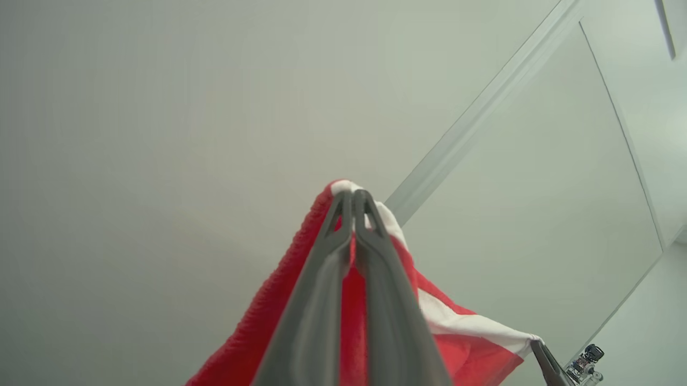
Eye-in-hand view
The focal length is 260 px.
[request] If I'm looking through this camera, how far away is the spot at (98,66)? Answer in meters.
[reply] I'd estimate 0.255 m.
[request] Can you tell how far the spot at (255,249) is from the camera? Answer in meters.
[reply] Somewhere near 0.400 m.
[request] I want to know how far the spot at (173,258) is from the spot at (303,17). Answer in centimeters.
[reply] Best guess: 36.0 cm.
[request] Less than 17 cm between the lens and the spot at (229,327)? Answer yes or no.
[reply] No
